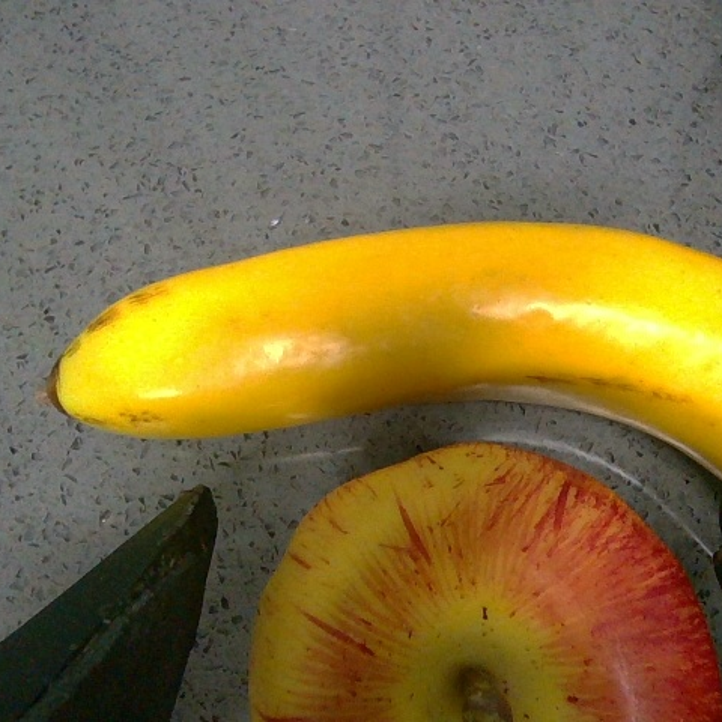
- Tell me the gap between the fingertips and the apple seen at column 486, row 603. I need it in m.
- 0.029 meters
